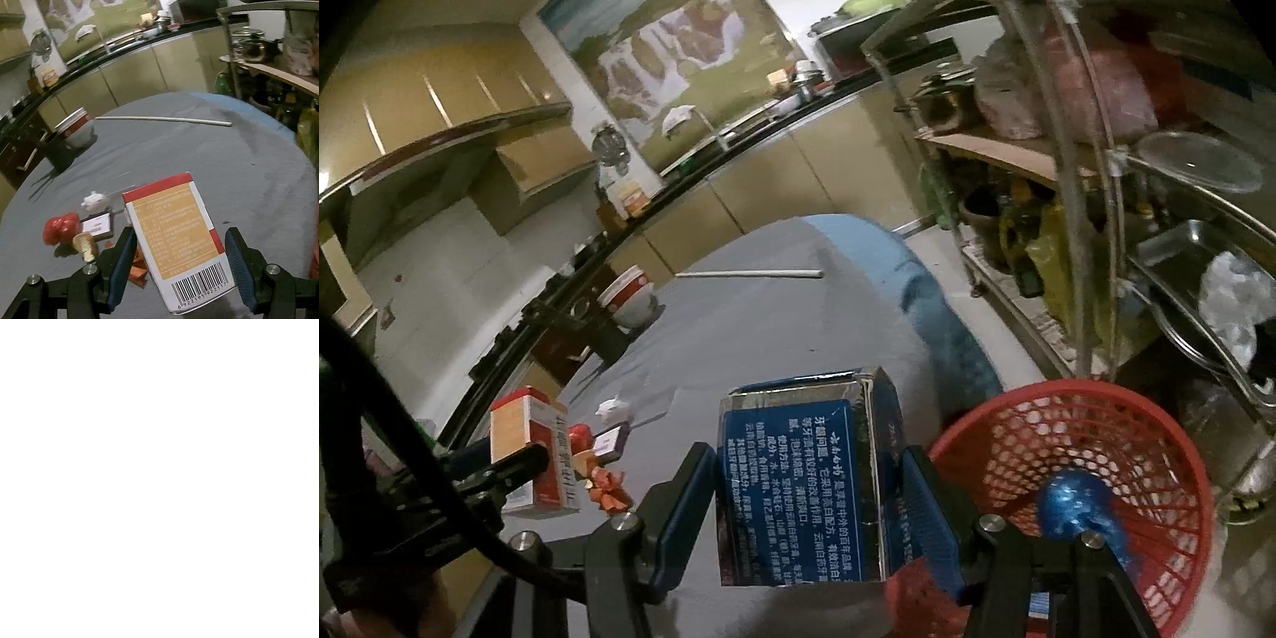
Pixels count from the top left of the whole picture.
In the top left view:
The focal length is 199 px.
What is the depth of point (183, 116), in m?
0.52
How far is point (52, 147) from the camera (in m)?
0.49
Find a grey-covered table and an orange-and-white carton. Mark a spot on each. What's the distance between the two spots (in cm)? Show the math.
Grey-covered table: at (212, 165), depth ≈ 36.5 cm
Orange-and-white carton: at (180, 236), depth ≈ 11.3 cm
Difference across the image ≈ 8.6 cm
Depth difference = 36.5 - 11.3 = 25.2 cm
Distance = √(difference across the image² + depth difference²) = √(8.6² + 25.2²) = 26.6 cm
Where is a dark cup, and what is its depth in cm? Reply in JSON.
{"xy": [60, 153], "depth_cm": 50.9}
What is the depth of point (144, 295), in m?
0.23
